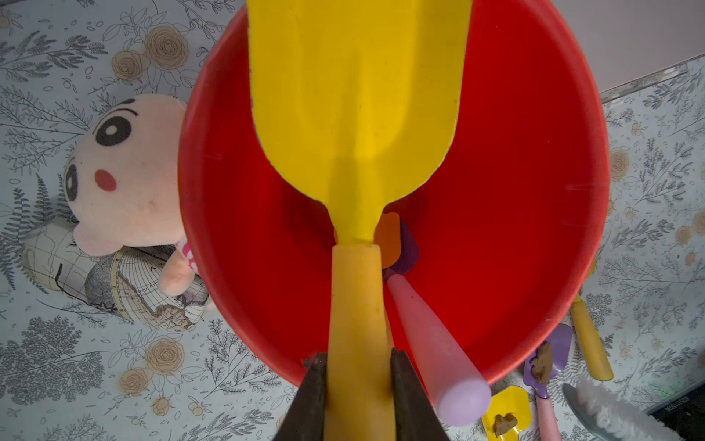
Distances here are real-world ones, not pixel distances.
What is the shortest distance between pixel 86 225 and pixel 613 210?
1.920ft

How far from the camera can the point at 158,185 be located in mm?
171

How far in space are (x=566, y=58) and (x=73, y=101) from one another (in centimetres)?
39.2

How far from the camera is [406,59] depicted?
92mm

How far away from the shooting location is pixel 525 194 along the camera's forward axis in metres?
0.17

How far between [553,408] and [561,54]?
0.43m

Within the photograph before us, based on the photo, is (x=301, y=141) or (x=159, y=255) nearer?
(x=301, y=141)

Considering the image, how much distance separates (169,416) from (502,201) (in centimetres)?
40.0

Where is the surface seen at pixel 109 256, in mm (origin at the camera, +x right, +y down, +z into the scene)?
(-221, 29, 221)

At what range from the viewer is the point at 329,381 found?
7.2cm

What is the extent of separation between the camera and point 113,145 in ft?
0.54

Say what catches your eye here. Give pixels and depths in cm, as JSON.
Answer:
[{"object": "open red bucket", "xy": [496, 228], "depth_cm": 18.3}, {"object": "yellow hand trowel", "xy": [355, 94], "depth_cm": 9.2}]

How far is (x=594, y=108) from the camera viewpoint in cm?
12.8

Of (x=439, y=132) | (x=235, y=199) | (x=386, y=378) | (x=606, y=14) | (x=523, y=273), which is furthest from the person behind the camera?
(x=606, y=14)

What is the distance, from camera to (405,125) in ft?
0.31

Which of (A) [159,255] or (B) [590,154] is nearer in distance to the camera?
(B) [590,154]

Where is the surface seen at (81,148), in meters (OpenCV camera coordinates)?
(-0.185, -0.046, 0.166)

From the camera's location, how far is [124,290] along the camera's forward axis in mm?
224
